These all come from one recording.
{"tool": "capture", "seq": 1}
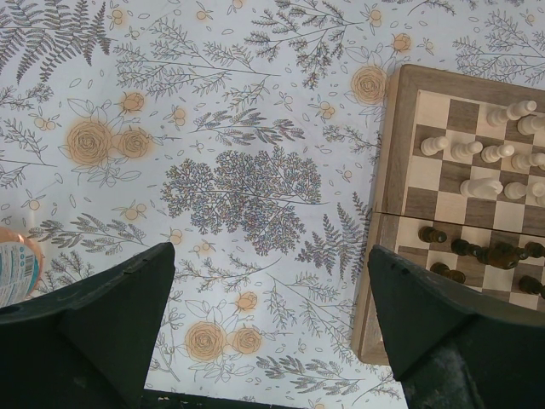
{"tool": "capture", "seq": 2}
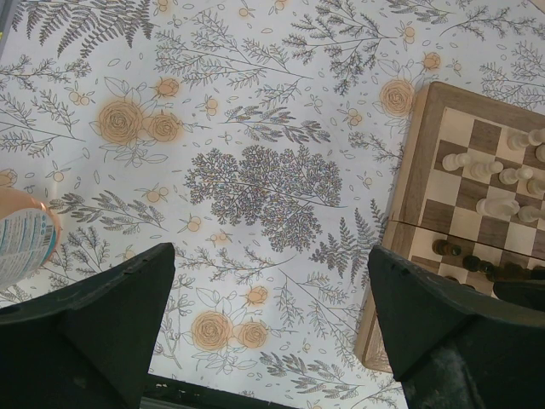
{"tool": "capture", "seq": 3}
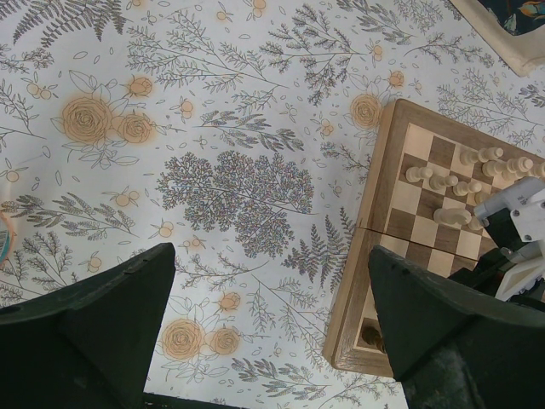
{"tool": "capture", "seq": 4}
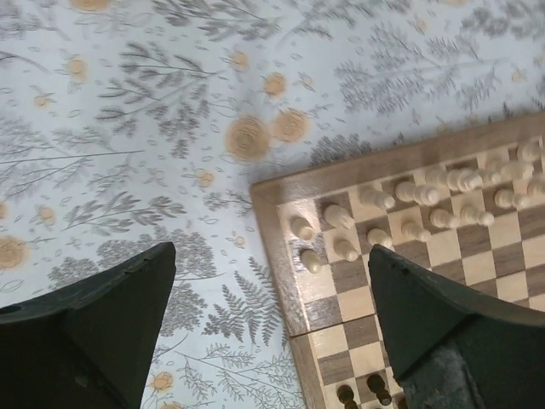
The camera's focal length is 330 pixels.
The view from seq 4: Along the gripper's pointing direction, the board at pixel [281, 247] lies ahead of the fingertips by 3.2 inches.
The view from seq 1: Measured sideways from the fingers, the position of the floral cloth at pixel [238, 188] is 1.3 inches to the left.
